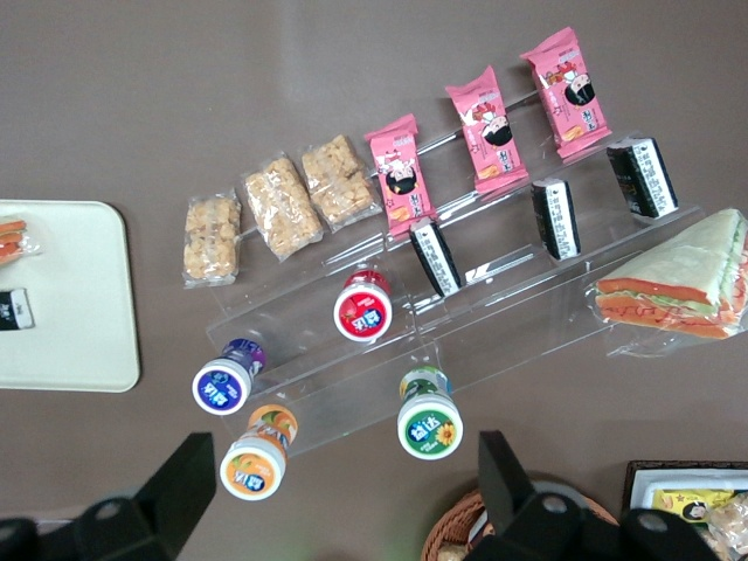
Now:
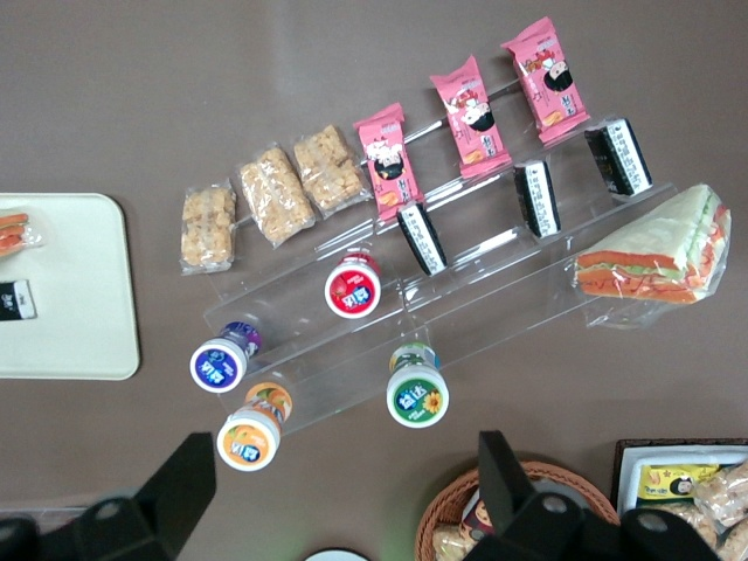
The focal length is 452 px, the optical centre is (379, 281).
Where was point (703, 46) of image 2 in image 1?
[730, 58]
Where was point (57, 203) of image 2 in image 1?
[56, 211]
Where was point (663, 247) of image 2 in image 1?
[693, 279]
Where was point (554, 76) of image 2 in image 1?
[575, 90]
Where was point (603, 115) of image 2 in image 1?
[626, 130]
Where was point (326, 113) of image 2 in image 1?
[336, 123]
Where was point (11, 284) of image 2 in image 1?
[7, 293]
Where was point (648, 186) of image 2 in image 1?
[673, 208]
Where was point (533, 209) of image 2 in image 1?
[552, 231]
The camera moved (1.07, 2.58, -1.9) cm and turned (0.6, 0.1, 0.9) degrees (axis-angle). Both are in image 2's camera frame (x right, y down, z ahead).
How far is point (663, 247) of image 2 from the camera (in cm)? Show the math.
Same point in image 1: (693, 279)
Lens distortion: small
Corrected for the turn = (693, 279) rotated by (-0.6, -0.1, -0.9) degrees = (692, 279)
Disparity in y = 279 − 247 = 32 px
Pixels from centre = 279 − 281 = -2 px
Depth = (focal length × move down − pixels from centre × move ahead) / disparity = (452 × 2.58 − (-2) × (-1.9)) / 32 = (1166.16 − 3.8) / 32 = 1162.36 / 32 = 36.3 cm
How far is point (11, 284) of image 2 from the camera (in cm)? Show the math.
Same point in image 1: (7, 293)
Lens distortion: small
Corrected for the turn = (7, 293) rotated by (-0.6, -0.1, -0.9) degrees = (6, 304)
Disparity in y = 304 − 284 = 20 px
Pixels from centre = 304 − 281 = 23 px
Depth = (focal length × move down − pixels from centre × move ahead) / disparity = (452 × 2.58 − 23 × (-1.9)) / 20 = (1166.16 − (-43.7)) / 20 = 1209.86 / 20 = 60.5 cm
